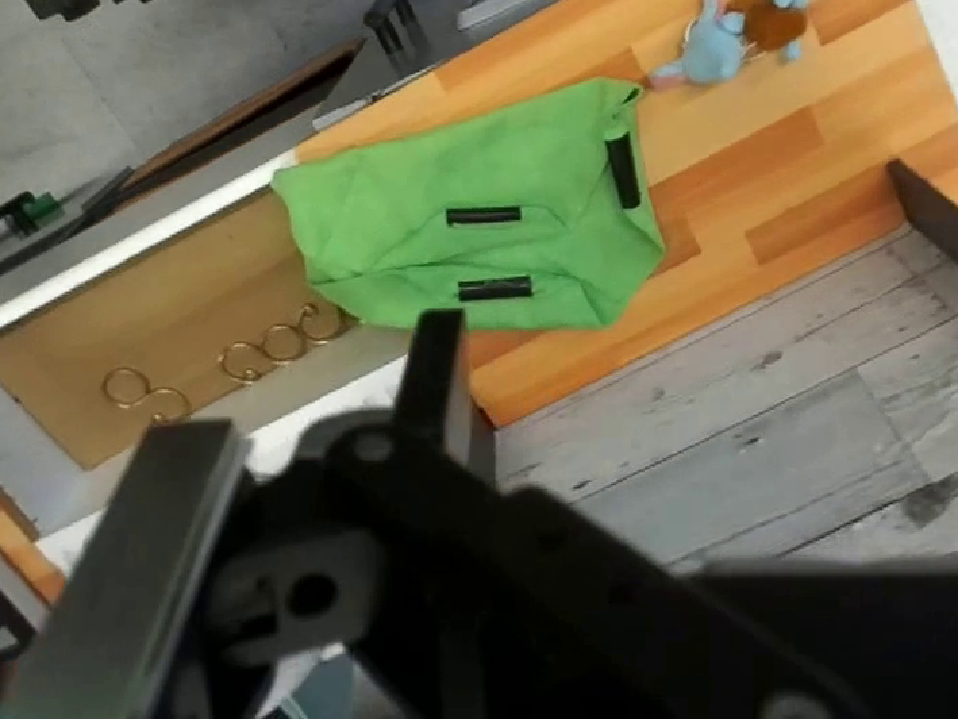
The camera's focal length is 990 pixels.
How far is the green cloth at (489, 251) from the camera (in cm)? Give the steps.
Physical size ≈ 13.9 cm
Opposite edges: (452, 124), (511, 327)
Size in pixels = √((511 − 452)² + (327 − 124)²) = 211 px
Distance = focal length × physical size / size in pixels = 990 × 13.9 / 211 = 65.2 cm
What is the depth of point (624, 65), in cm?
61.3
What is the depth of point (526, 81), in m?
0.613
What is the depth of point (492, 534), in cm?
9.0
